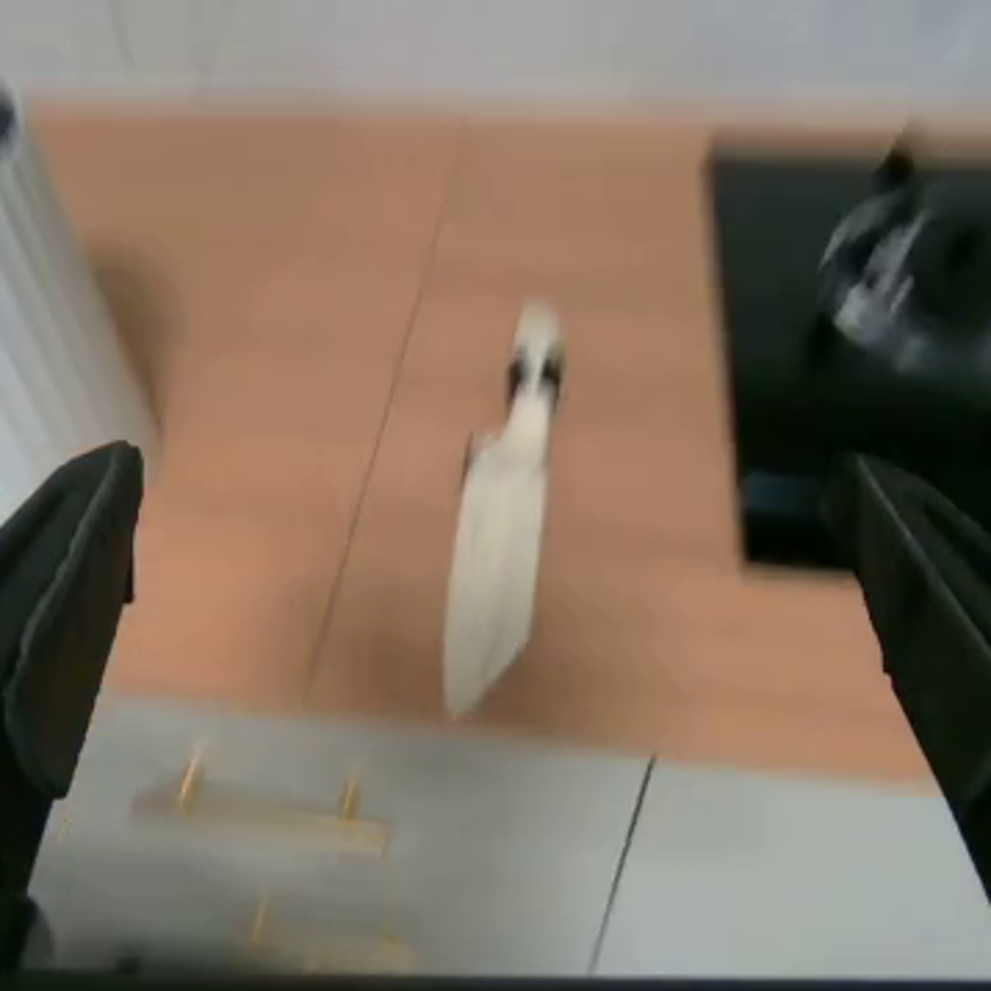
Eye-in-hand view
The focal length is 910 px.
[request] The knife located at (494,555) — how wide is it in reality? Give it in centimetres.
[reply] 4 cm
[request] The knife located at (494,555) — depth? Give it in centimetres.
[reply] 44 cm
